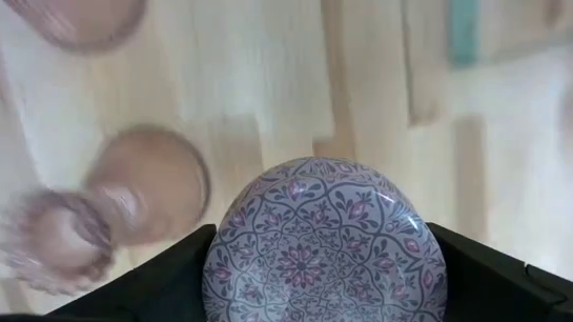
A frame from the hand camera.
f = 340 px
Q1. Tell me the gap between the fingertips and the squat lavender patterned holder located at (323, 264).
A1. 0.022 m

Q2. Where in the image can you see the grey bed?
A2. No grey bed in view

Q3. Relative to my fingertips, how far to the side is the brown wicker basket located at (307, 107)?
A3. Not in view

